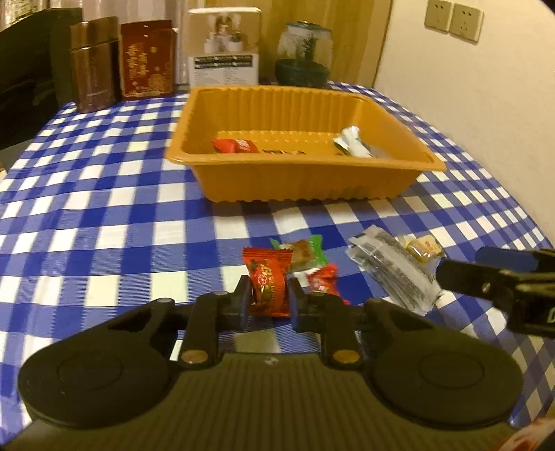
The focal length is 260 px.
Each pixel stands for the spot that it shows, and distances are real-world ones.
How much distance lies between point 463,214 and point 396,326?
11.80 inches

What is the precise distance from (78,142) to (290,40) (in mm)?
448

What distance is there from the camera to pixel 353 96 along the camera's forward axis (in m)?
0.354

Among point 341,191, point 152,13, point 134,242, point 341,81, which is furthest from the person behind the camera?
point 152,13

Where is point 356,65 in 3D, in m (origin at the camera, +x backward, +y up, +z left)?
(-0.618, 0.441, -0.245)

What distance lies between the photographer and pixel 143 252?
19.3 cm

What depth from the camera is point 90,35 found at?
299 millimetres

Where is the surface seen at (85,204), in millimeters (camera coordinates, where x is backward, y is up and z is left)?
(-219, 16, 194)

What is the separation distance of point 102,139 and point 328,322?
39.2 centimetres

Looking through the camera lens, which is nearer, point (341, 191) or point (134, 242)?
point (134, 242)

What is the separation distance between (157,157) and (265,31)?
0.438m

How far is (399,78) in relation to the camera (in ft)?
1.877

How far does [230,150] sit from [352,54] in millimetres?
576

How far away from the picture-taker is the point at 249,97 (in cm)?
33.5

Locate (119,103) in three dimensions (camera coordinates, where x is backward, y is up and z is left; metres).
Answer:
(-0.427, 0.238, 0.311)

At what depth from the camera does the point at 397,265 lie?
0.178m

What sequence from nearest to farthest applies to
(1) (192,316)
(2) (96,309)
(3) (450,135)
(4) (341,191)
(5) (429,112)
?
(1) (192,316) < (2) (96,309) < (4) (341,191) < (3) (450,135) < (5) (429,112)

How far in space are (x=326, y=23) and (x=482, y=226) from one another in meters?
0.583

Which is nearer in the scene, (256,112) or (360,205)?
(360,205)

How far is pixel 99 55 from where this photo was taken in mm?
333

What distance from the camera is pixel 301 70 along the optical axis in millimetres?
484

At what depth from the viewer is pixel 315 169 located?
0.215 meters

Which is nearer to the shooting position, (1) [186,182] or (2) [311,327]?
(2) [311,327]
